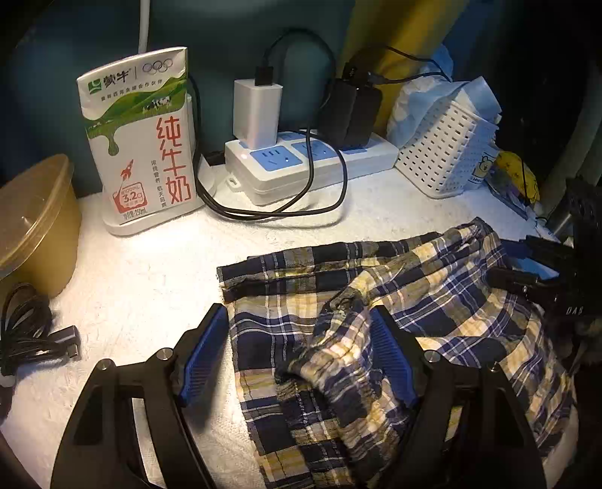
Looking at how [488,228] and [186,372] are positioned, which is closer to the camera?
[186,372]

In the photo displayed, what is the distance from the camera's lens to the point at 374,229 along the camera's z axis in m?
0.18

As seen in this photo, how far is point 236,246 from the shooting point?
14.6 centimetres

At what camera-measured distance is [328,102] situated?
0.586 ft

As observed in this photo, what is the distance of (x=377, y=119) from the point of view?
0.23 meters

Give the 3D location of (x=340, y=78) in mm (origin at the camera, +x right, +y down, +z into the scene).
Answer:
(37, -153, 163)

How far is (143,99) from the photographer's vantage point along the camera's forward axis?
0.08 metres

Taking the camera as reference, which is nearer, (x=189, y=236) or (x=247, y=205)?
(x=189, y=236)

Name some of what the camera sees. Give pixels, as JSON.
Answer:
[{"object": "cable", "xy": [301, 210]}]

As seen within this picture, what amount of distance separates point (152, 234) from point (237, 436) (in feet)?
0.45

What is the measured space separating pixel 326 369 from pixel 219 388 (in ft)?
0.17

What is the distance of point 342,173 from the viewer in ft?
0.66

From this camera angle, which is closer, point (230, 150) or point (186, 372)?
point (186, 372)

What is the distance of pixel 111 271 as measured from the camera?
0.373 feet

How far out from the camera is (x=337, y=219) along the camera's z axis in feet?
0.59

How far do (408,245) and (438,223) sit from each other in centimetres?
8.4

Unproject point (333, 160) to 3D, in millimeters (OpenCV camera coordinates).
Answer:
(30, -77, 188)

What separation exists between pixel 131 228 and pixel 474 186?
41.6 cm
